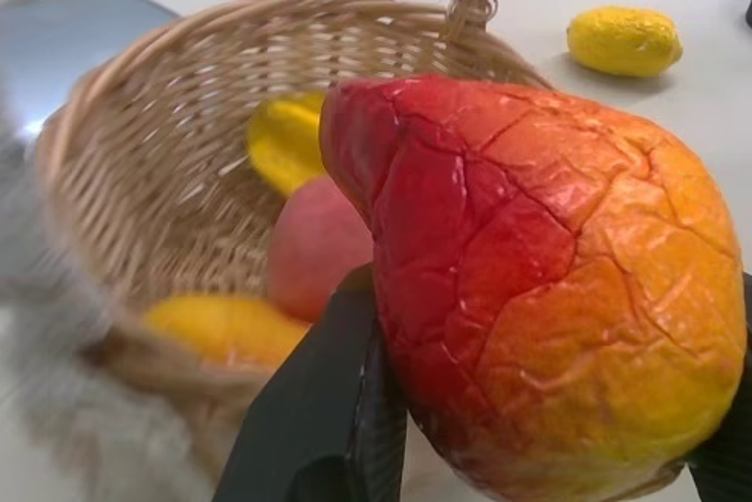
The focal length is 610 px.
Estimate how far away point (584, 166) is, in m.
0.065
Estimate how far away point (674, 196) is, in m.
0.065
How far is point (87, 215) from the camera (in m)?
0.208
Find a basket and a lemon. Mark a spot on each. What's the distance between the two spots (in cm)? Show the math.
Basket: pixel (159, 201), depth ~ 26.4 cm
Lemon: pixel (618, 40), depth ~ 40.2 cm
Difference in the image plane ~ 26.2 cm
Depth difference = 40.2 - 26.4 = 13.8 cm
Straight-line distance = sqrt(difference in the image plane**2 + depth difference**2) = sqrt(26.2**2 + 13.8**2) = 29.6 cm
